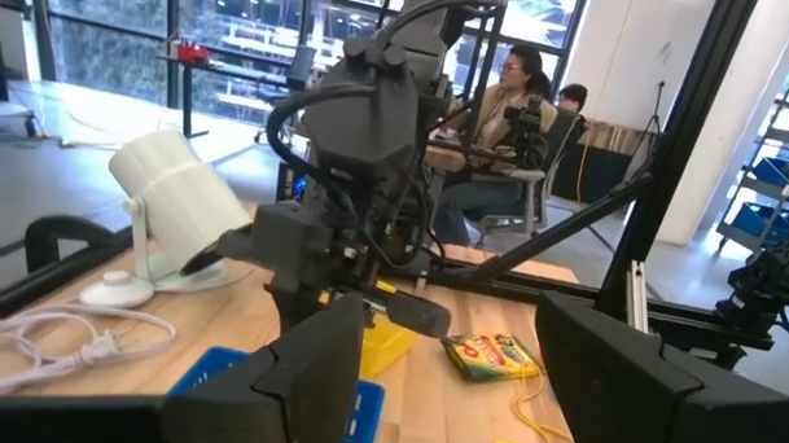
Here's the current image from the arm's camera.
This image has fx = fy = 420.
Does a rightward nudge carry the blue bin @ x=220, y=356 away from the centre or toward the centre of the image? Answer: Toward the centre
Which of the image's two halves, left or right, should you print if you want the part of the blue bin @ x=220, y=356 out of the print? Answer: Right
